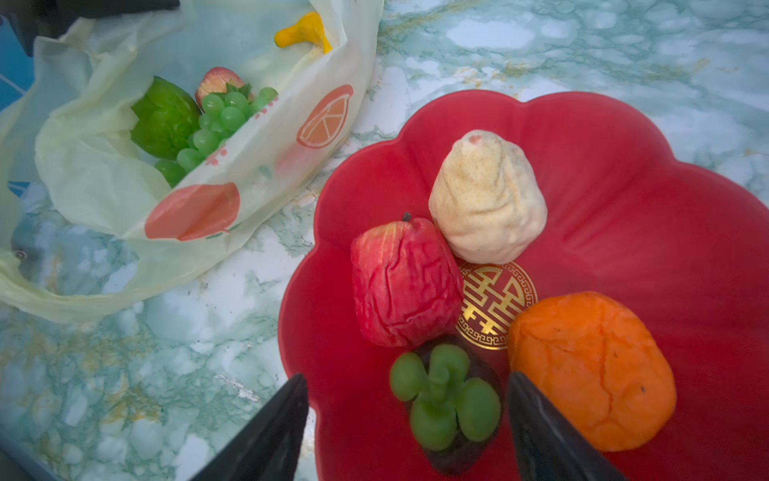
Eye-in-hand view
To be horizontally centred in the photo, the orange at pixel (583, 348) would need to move left.
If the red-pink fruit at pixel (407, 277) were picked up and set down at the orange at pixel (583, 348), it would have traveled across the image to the right.
